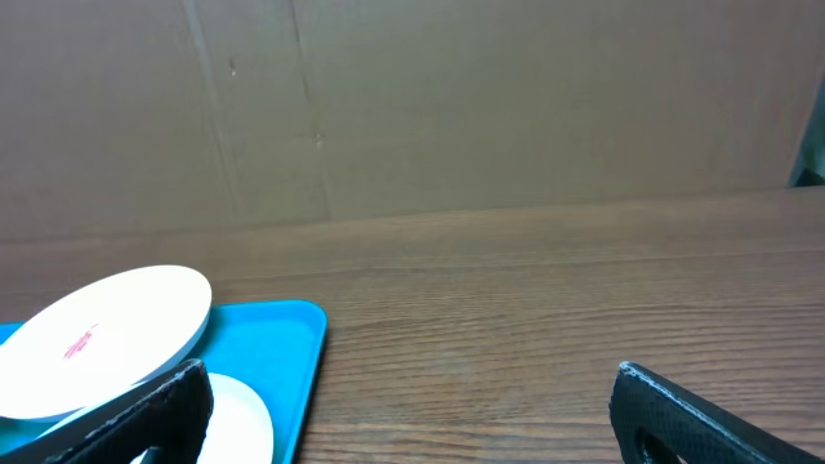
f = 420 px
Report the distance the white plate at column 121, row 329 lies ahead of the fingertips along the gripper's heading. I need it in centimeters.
26.0 cm.
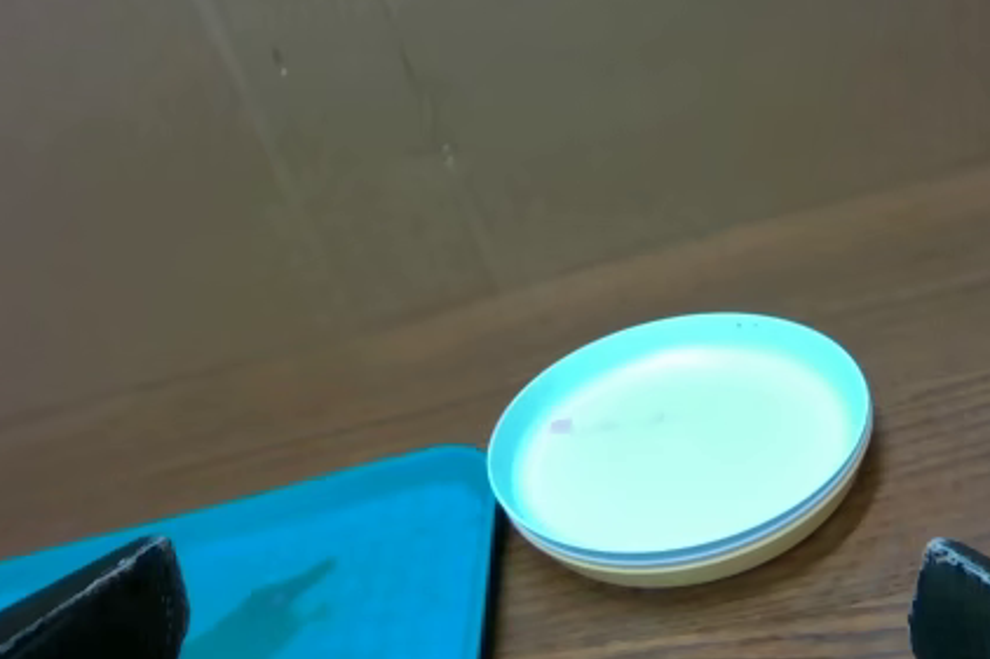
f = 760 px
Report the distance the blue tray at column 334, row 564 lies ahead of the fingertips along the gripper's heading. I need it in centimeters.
23.5 cm.
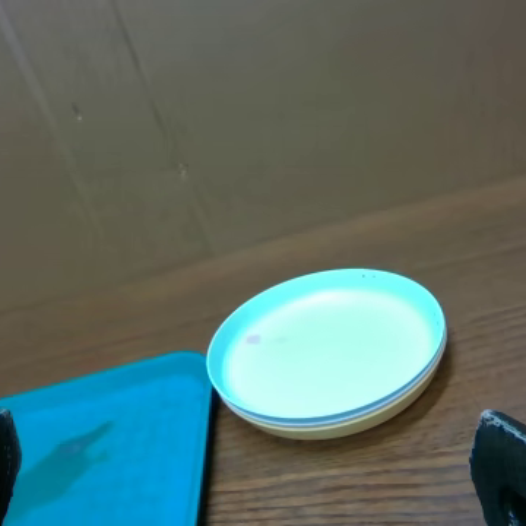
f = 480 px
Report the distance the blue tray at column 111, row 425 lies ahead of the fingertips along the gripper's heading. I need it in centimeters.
23.5 cm.
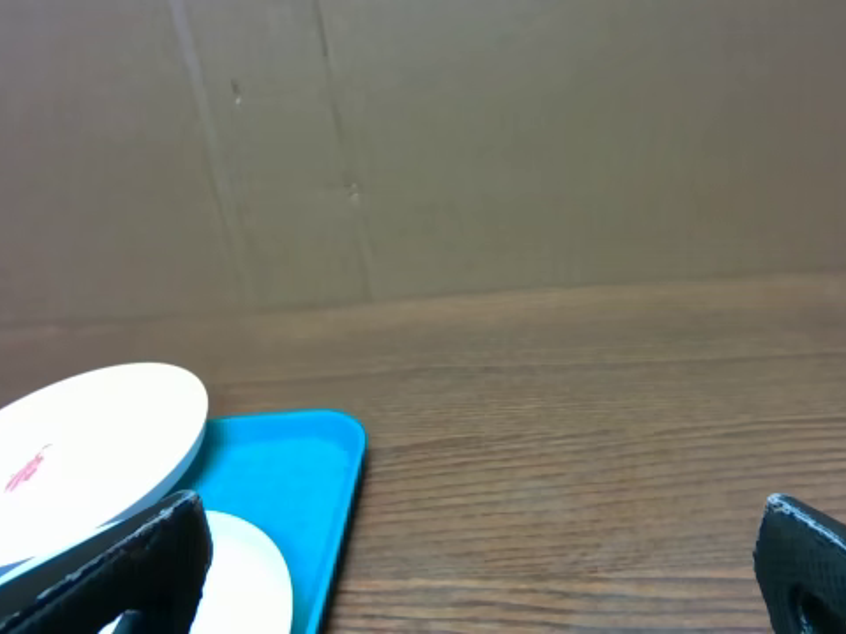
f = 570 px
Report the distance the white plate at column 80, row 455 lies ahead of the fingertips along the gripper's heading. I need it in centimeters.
25.4 cm.
